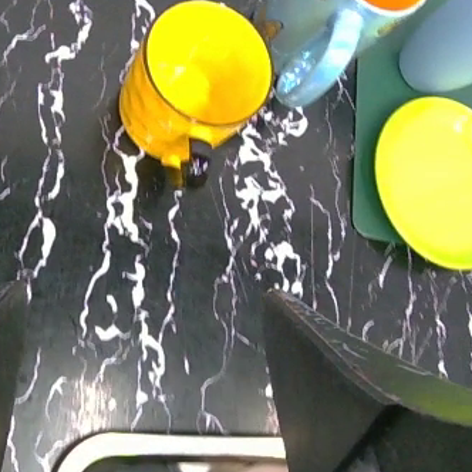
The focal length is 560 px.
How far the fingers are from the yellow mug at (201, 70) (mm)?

About 300mm.

